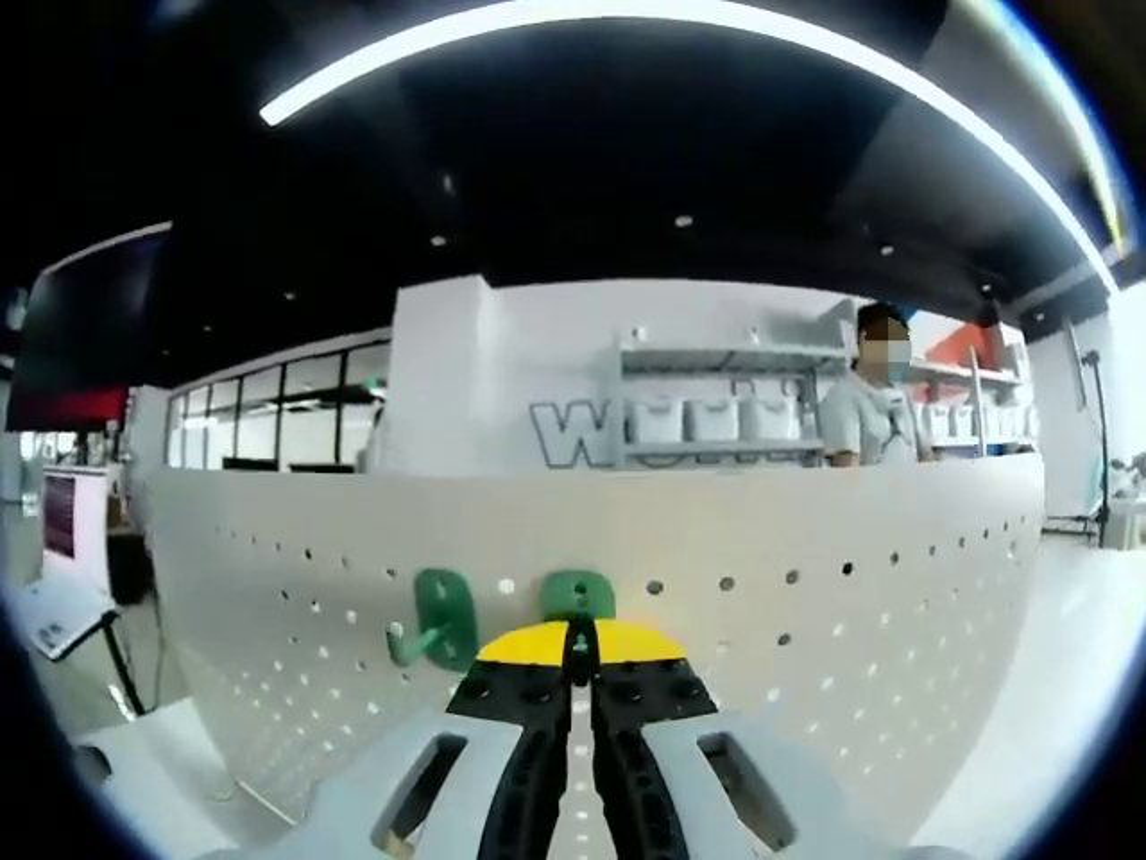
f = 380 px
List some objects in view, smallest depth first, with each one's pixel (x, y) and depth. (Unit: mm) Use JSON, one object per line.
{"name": "green plastic hook", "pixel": [566, 593], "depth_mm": 124}
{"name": "green plastic hook", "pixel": [444, 608], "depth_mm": 129}
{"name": "white storage bin", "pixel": [761, 418], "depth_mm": 1911}
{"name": "white storage bin", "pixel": [652, 421], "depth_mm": 1949}
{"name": "white storage bin", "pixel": [715, 420], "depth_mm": 1956}
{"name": "metal shelf", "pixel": [674, 448], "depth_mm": 1971}
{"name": "metal shelf", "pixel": [634, 359], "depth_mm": 2186}

